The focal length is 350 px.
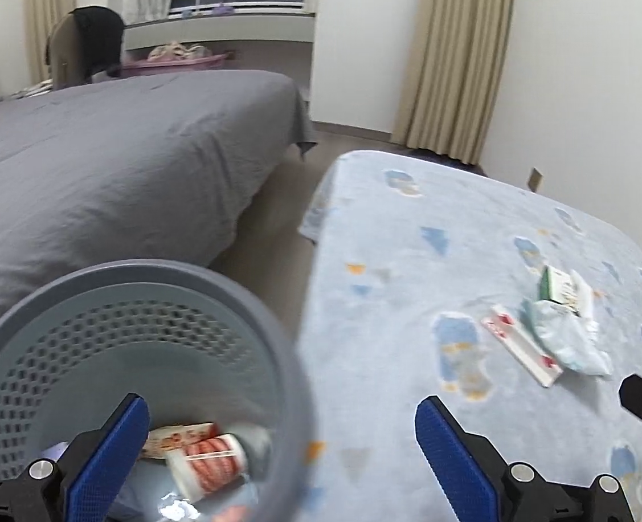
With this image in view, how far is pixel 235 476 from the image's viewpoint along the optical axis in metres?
0.332

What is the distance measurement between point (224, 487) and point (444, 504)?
0.285 m

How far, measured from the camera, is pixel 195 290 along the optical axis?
264 millimetres

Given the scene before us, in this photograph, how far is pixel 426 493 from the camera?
16.4 centimetres

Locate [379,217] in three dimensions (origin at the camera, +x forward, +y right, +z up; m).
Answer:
(0.400, 0.068, 0.050)

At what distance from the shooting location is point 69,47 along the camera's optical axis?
125.0 cm

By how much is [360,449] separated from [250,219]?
3.687 ft

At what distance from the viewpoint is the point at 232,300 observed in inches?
9.61

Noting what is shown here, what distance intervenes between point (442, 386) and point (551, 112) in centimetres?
142.9

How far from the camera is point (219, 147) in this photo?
0.650 m

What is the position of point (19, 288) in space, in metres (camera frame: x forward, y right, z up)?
(0.250, -0.296, -0.017)

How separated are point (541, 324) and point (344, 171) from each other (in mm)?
343

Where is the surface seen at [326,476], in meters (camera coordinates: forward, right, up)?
(0.168, 0.005, -0.118)

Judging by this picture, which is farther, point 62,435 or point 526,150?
point 526,150

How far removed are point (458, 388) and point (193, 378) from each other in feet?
0.819

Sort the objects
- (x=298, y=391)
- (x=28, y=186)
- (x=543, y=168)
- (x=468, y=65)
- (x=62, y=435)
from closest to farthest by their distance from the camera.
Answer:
(x=298, y=391)
(x=62, y=435)
(x=28, y=186)
(x=543, y=168)
(x=468, y=65)

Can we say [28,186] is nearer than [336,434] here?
No

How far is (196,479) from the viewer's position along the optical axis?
298mm

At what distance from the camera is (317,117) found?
206.3 cm

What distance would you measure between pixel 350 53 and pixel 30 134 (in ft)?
5.657

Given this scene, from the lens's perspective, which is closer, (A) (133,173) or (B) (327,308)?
(B) (327,308)

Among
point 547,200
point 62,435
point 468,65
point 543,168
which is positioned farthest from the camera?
point 468,65

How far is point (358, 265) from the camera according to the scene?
32.3cm
